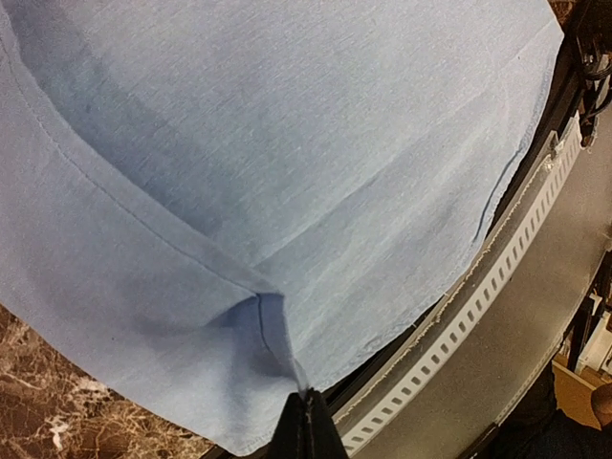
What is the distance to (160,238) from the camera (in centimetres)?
10.9

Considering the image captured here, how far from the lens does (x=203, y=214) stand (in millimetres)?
115

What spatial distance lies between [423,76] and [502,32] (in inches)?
3.41

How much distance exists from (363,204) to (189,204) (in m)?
0.07

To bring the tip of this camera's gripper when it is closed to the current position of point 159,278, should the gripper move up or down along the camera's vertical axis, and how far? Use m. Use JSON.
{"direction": "up", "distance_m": 0.036}

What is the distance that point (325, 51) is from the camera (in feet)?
0.37

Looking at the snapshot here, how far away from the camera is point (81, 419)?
12.0cm

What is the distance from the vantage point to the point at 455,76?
0.14m

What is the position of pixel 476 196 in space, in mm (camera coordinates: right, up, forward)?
(99, 19, 162)

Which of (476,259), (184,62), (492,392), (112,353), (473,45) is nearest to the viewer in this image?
(184,62)

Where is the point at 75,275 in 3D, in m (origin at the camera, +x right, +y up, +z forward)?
(-0.081, -0.016, 0.100)

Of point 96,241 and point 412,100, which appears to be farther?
point 412,100

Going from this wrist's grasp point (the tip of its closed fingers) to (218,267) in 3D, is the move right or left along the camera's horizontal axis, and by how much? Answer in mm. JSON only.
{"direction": "left", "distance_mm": 32}

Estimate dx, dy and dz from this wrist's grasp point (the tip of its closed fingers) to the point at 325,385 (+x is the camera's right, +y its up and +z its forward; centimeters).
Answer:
(1.2, -2.8, 6.8)

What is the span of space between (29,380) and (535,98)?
338mm

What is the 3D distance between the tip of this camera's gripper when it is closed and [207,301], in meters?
0.06

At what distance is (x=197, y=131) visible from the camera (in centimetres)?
10.4

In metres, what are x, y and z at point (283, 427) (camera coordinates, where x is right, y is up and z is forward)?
(-0.003, -0.048, 0.070)

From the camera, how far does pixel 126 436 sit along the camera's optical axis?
0.13 metres

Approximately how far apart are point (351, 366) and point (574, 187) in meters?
0.31

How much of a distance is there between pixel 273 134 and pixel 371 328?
105 mm

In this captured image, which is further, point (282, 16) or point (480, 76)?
point (480, 76)

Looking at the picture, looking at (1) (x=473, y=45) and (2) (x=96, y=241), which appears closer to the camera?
(2) (x=96, y=241)

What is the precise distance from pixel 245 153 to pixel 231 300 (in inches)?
2.27

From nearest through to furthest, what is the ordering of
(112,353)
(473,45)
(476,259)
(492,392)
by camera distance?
(112,353)
(473,45)
(476,259)
(492,392)

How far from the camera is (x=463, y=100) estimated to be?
0.489 feet

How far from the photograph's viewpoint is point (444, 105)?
0.14 m
